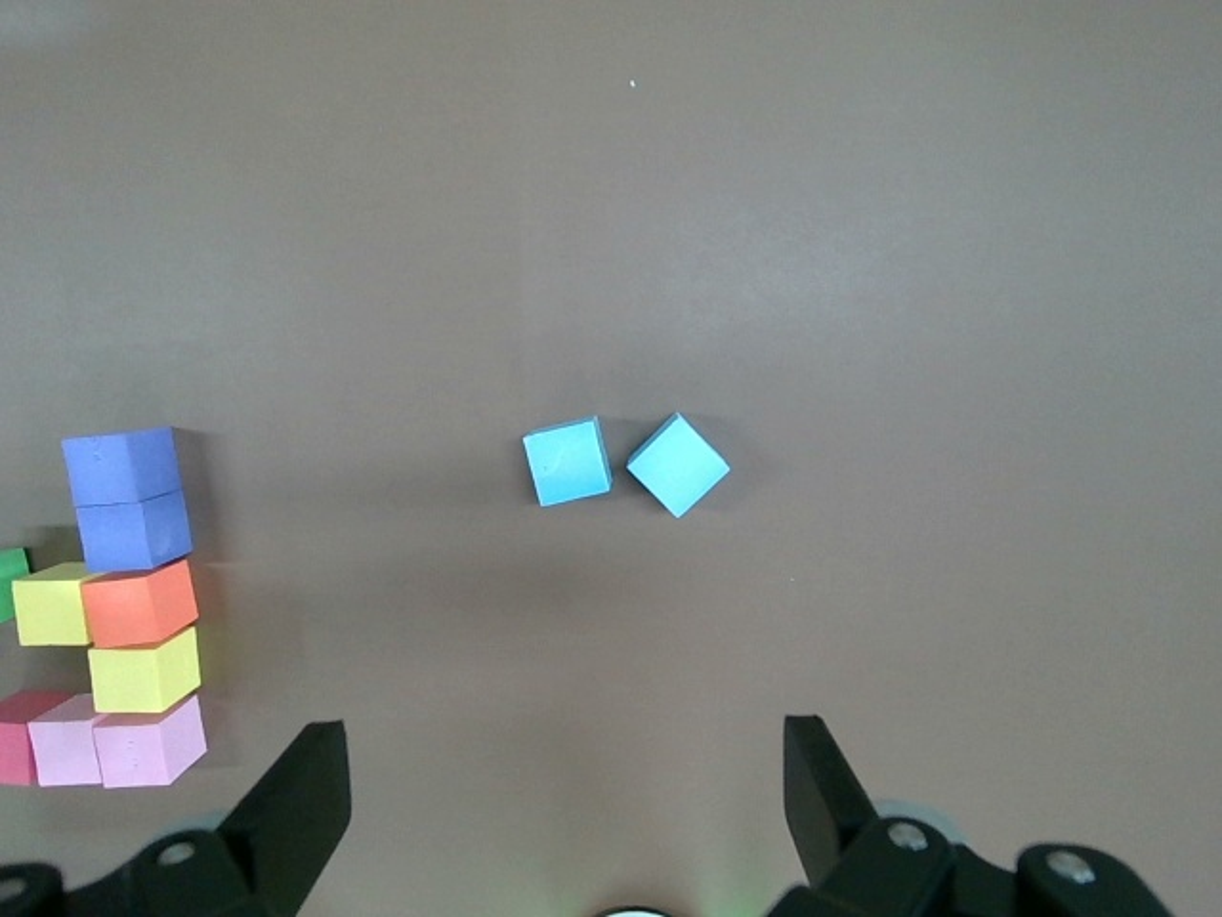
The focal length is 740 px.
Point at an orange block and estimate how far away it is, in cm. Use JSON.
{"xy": [134, 610], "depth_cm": 64.5}
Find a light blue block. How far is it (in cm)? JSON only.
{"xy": [676, 467], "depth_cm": 60.9}
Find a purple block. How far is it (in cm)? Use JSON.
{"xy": [62, 734], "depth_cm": 66.2}
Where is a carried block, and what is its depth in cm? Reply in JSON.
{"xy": [142, 679], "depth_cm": 65.5}
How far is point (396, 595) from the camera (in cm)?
69.6
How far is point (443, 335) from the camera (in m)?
0.655
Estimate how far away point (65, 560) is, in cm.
70.8
